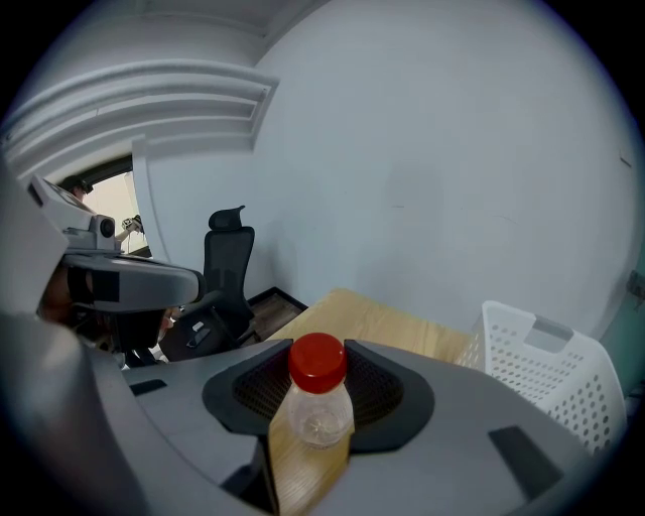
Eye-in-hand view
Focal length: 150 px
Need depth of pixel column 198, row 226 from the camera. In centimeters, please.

Close to 106.8 centimeters.

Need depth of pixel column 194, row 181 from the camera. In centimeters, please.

Close to 92.9 centimeters.

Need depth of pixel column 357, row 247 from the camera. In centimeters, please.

Close to 82.8 centimeters.

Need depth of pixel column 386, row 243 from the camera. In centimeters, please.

Close to 70.3 centimeters.

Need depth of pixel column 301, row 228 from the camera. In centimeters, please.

Close to 108.2 centimeters.

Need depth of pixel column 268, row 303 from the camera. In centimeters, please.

Close to 163.2 centimeters.

